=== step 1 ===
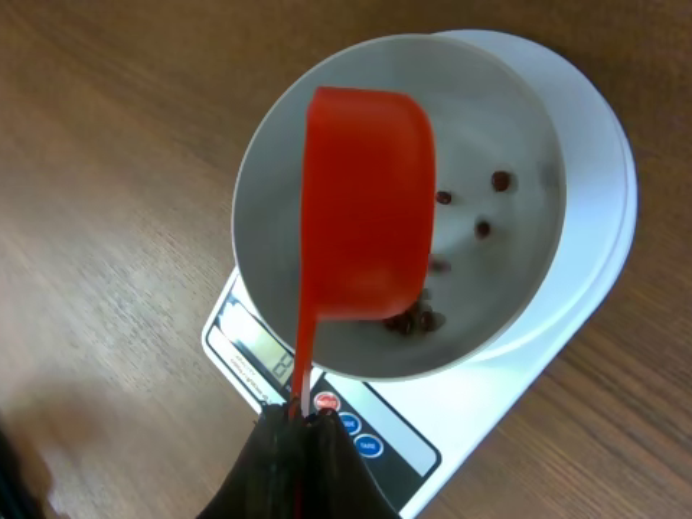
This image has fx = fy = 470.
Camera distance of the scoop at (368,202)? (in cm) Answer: Around 9.7 cm.
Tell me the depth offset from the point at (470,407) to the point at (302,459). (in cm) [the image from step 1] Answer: Around -12.8 cm.
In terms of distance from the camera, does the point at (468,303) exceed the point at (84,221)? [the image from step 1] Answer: No.
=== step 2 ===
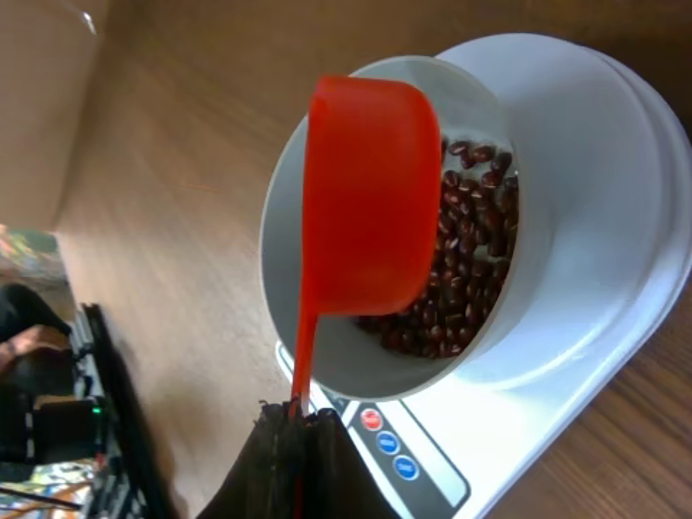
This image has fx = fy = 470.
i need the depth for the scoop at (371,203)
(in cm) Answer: Around 9.6 cm.
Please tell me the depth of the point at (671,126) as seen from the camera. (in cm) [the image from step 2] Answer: Around 15.9 cm.
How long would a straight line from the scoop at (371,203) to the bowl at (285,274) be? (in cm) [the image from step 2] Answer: Around 11.8 cm.
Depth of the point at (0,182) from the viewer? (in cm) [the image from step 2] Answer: Around 80.6 cm.
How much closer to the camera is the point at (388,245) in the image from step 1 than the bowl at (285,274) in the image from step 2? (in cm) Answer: 11.0 cm.
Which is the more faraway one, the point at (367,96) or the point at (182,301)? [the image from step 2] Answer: The point at (182,301).
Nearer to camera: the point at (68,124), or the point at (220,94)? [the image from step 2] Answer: The point at (220,94).
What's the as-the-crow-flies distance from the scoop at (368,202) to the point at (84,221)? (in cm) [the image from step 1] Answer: Around 34.2 cm.
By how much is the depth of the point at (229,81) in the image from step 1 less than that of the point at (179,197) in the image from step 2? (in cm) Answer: 16.7 cm.
